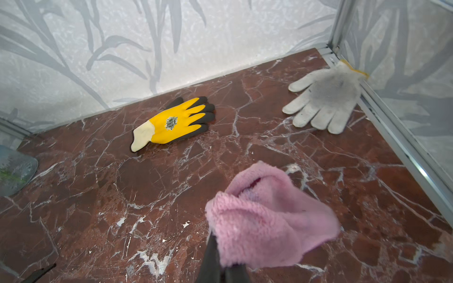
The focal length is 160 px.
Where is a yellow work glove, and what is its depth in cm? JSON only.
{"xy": [181, 121], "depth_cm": 42.4}
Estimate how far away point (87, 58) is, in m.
0.471
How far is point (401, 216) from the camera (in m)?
0.244
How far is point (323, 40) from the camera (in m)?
0.495
